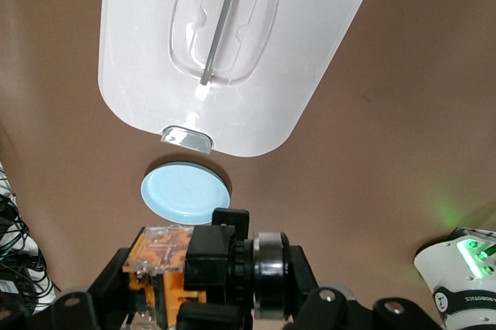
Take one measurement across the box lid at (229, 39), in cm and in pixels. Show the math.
True size ≈ 24.8 cm
Edges: (100, 39), (342, 39)
Size in the image = 342 − 100 = 242 px
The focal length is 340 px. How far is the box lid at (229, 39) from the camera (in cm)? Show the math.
Depth = focal length × true size ÷ size in the image = 340 × 24.8 ÷ 242 = 34.8 cm
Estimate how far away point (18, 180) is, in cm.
74.0
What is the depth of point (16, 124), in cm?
63.9
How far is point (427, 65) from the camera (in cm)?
50.8
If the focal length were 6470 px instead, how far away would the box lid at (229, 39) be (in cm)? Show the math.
Depth = focal length × true size ÷ size in the image = 6470 × 24.8 ÷ 242 = 663.0 cm
